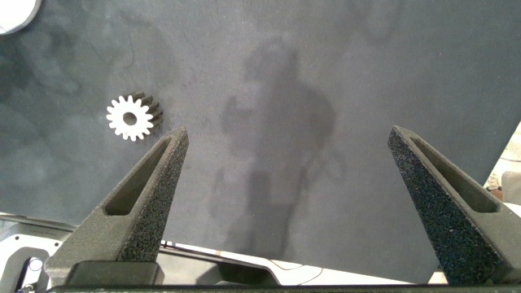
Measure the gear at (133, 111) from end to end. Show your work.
Actual size ≈ 4.9 cm
Edge pixels: (128, 94), (141, 139)
Size in the image = √((141 - 128)² + (139 - 94)²) = 47 px
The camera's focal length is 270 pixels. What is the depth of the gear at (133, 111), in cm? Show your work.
Depth = focal length × actual size / size in the image = 270 × 4.9 / 47 = 28.1 cm
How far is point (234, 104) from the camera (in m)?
0.307
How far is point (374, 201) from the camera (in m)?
0.347
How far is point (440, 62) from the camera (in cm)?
28.6
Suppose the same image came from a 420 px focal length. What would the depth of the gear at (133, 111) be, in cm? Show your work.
Depth = focal length × actual size / size in the image = 420 × 4.9 / 47 = 43.8 cm
